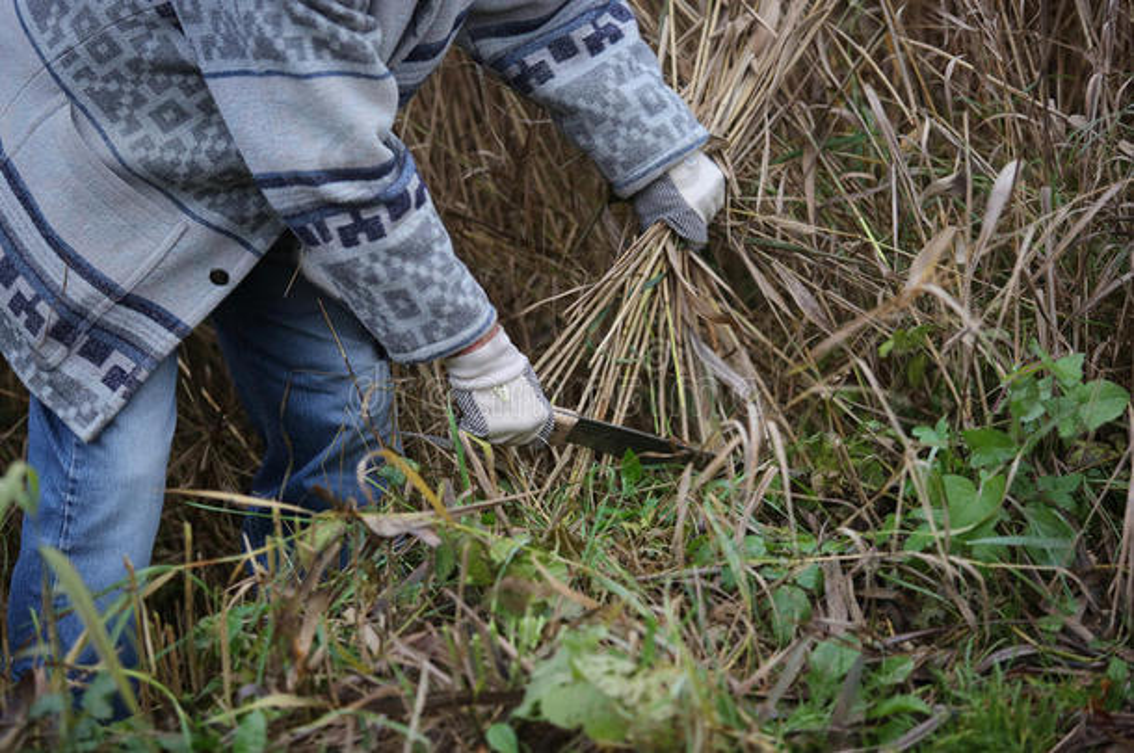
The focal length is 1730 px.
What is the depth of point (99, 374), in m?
1.887
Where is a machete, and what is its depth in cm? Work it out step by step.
Pixel: (621, 439)
Edges: (556, 424), (709, 460)
Apparent size = √((709 − 556)² + (460 − 424)²) = 157 px
Physical size ≈ 18.3 cm
Distance from the camera = focal length × physical size ÷ apparent size = 1730 × 18.3 ÷ 157 = 201.6 cm
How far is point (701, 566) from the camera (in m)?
1.862
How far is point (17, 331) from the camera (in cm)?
190.2
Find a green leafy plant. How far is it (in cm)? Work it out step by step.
Pixel: (1008, 469)
Edges: (919, 551), (1094, 380)
Apparent size = √((1094 − 919)² + (551 − 380)²) = 245 px
Physical size ≈ 26.2 cm
Distance from the camera = focal length × physical size ÷ apparent size = 1730 × 26.2 ÷ 245 = 185.0 cm
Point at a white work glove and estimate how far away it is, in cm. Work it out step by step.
Pixel: (499, 395)
Edges: (467, 354), (534, 439)
Apparent size = √((534 − 467)² + (439 − 354)²) = 108 px
Physical size ≈ 12.3 cm
Distance from the camera = focal length × physical size ÷ apparent size = 1730 × 12.3 ÷ 108 = 197.0 cm
